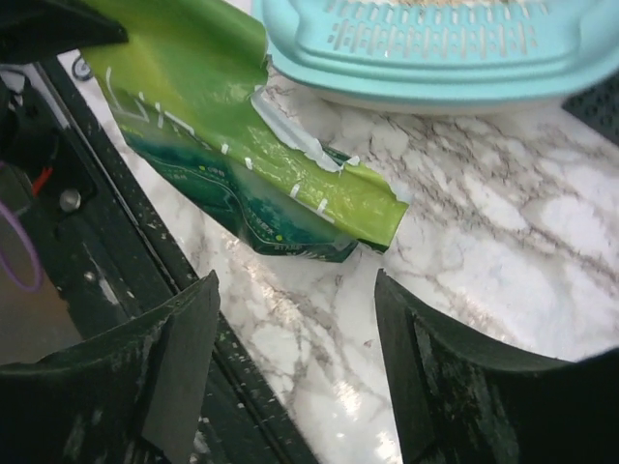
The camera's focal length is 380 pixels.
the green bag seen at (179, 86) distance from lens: 216mm
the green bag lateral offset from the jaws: Left: 69mm
